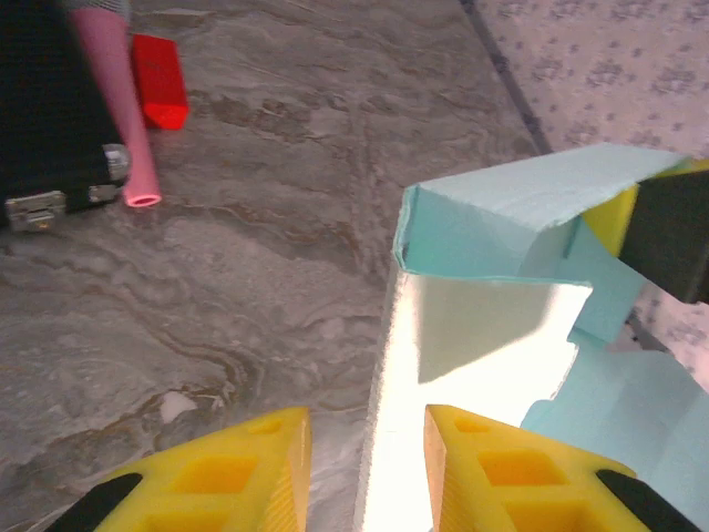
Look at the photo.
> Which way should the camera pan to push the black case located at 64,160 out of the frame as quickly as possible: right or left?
right
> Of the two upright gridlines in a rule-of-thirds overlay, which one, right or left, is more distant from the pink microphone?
right
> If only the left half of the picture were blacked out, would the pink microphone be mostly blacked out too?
yes
